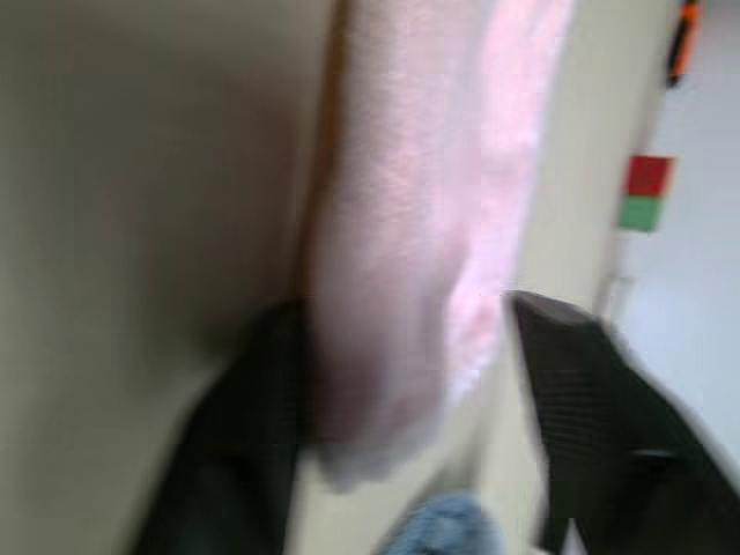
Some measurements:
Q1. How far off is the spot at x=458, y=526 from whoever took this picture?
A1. The depth is 7.1 in.

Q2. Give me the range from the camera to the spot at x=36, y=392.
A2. Estimated at 2.4 in.

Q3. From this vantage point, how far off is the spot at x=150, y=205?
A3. 2.6 in, roughly.

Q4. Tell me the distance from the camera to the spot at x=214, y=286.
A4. 3.0 in from the camera.

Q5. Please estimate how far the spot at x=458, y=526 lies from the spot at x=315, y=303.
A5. 5.8 in or so.

